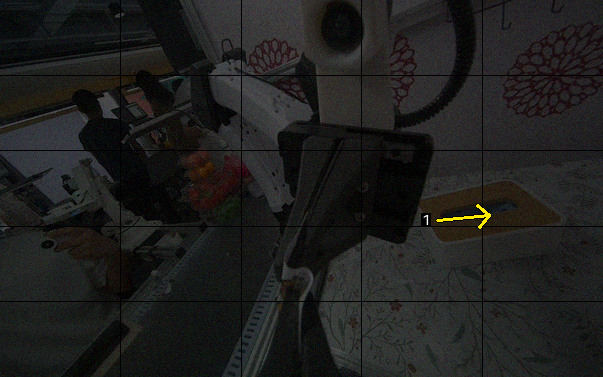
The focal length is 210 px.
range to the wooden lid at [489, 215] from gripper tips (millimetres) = 426
